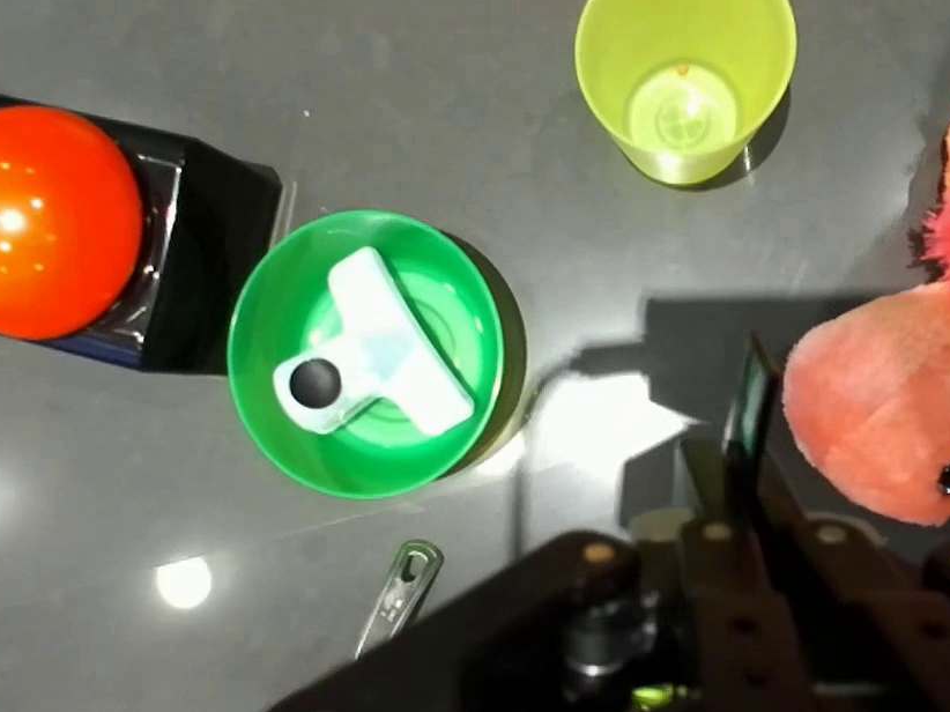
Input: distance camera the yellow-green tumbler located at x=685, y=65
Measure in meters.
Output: Around 0.377 m.
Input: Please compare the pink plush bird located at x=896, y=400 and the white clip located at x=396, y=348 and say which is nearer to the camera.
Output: That's the pink plush bird.
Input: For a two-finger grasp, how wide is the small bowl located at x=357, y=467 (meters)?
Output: 0.129 m wide.
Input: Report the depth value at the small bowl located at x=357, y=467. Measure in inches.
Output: The small bowl located at x=357, y=467 sits about 15.2 in away.
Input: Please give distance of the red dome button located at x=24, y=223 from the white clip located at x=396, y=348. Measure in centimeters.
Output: About 14.2 cm apart.
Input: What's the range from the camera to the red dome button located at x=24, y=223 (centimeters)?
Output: The camera is 30.1 cm from the red dome button located at x=24, y=223.
